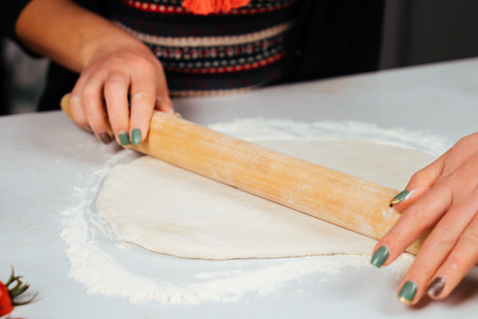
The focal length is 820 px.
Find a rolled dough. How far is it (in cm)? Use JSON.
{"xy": [237, 213], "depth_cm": 74.3}
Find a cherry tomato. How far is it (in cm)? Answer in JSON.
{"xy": [5, 295], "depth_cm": 59.6}
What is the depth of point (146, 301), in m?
0.620
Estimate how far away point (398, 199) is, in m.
0.658
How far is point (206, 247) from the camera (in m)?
0.680
